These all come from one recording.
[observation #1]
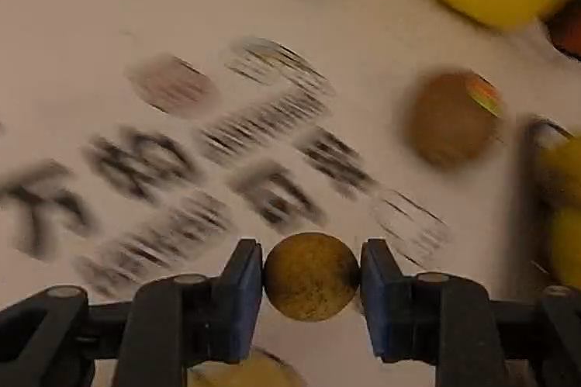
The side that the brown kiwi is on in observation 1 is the right.
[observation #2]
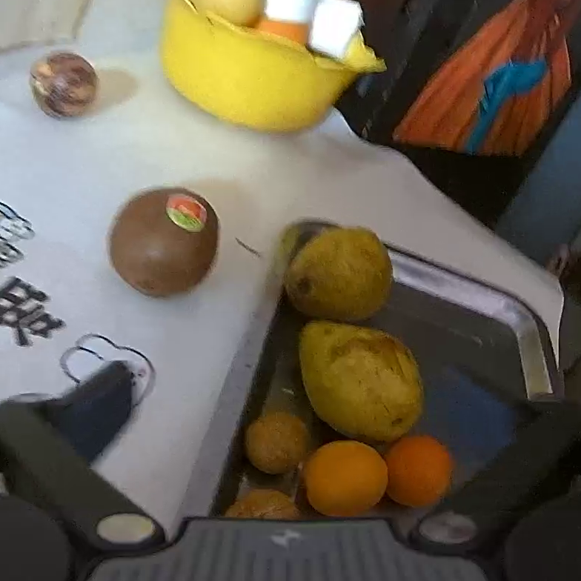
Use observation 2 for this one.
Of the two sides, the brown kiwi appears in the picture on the left.
